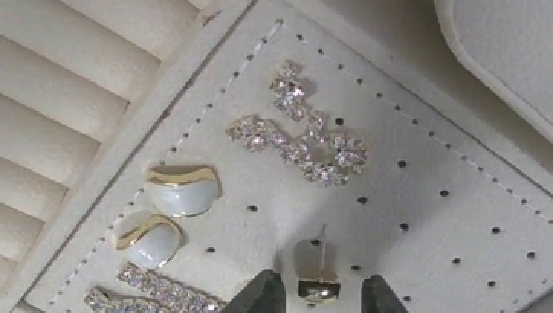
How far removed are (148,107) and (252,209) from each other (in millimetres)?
32

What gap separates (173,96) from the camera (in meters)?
0.122

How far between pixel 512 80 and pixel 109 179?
79 mm

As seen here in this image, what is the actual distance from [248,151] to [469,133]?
1.70 inches

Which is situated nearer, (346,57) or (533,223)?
(346,57)

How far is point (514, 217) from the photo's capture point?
0.137m

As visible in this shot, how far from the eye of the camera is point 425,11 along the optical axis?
0.442 feet

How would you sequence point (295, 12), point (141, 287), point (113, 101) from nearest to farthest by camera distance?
point (295, 12), point (113, 101), point (141, 287)

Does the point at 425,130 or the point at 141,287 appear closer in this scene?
the point at 425,130

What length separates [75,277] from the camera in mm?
156

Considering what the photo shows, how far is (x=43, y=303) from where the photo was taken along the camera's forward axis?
0.529 feet

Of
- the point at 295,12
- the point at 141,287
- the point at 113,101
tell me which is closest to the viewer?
the point at 295,12

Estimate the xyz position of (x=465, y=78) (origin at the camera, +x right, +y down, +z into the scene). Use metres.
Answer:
(0.036, -0.015, 0.122)

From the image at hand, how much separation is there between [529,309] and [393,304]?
2.31 inches

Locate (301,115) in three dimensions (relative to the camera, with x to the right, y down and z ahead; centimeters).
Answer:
(0.5, -0.7, 12.4)

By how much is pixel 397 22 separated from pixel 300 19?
21 millimetres

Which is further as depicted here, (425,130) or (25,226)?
(25,226)

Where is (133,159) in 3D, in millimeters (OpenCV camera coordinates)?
(-28, 1, 134)

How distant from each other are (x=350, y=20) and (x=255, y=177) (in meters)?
0.040

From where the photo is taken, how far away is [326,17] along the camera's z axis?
0.109 meters

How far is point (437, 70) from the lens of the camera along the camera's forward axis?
0.389ft

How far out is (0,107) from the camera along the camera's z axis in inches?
5.37

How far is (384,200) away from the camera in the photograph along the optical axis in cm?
13.6
